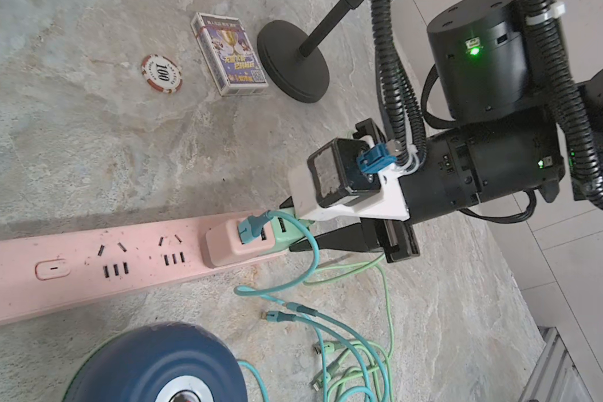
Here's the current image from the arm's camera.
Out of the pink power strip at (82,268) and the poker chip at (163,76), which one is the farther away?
poker chip
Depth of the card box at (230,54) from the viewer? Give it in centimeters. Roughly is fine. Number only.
42
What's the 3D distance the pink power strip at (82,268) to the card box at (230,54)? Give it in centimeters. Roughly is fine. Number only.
27
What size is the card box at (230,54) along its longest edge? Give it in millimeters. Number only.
93
